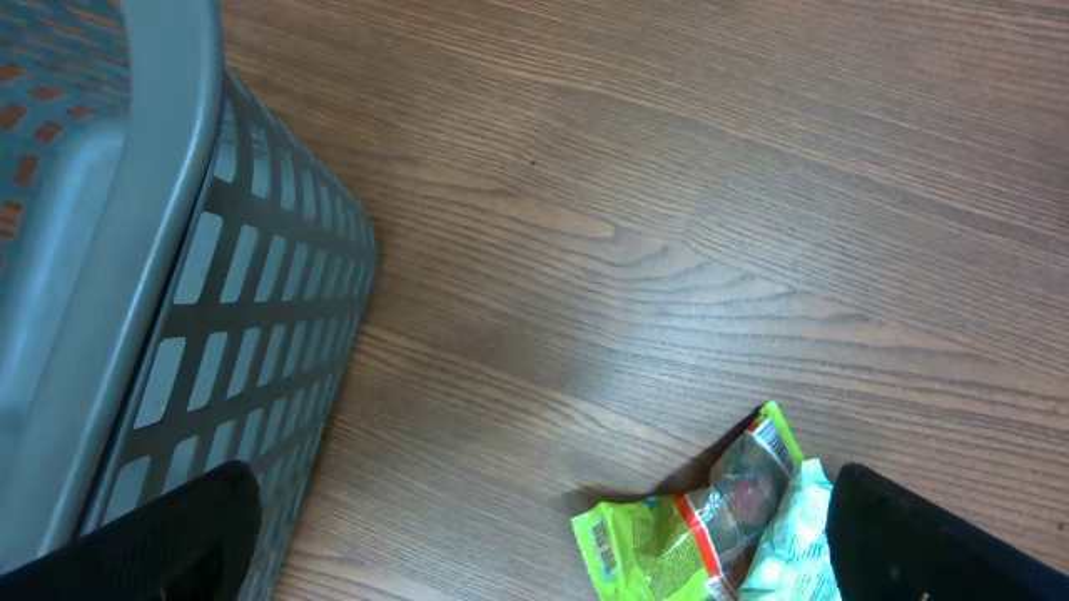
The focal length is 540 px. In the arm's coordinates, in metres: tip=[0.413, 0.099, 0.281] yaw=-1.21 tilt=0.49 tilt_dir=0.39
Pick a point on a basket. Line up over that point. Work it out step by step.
Basket: pixel (187, 242)
Spot straight below the gripper: (543, 366)
Gap right in the picture ≈ -0.072 m
Gap up in the picture ≈ 0.046 m
Picture right, in the arm's axes = (cos(yaw), sin(yaw)) = (cos(-1.21), sin(-1.21)) = (0.353, -0.936)
Picture up, in the arm's axes = (-sin(yaw), cos(yaw)) = (0.936, 0.353)
Move = gap right × picture right + gap up × picture up = -0.072 × (0.353, -0.936) + 0.046 × (0.936, 0.353) = (0.018, 0.084) m
Target = tip + move = (0.413, 0.099) + (0.018, 0.084) = (0.431, 0.183) m
Distance to move = √(0.018² + 0.084²) = 0.086 m
Lined up before moving (within 0.02 m)? 0.086 ≥ 0.02, so no
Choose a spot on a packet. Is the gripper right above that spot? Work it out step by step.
Packet: pixel (665, 545)
Spot straight below the gripper: (543, 366)
Gap right in the picture ≈ 0.076 m
Gap up in the picture ≈ -0.107 m
Picture right, in the arm's axes = (cos(yaw), sin(yaw)) = (cos(-1.21), sin(-1.21)) = (0.353, -0.936)
Picture up, in the arm's axes = (-sin(yaw), cos(yaw)) = (0.936, 0.353)
Move = gap right × picture right + gap up × picture up = 0.076 × (0.353, -0.936) + (-0.107) × (0.936, 0.353) = (-0.073, -0.109) m
Target = tip + move = (0.413, 0.099) + (-0.073, -0.109) = (0.340, -0.010) m
Distance to move = √((-0.073)² + (-0.109)²) = 0.131 m
Lined up (within 0.02 m)? 0.131 ≥ 0.02, so no
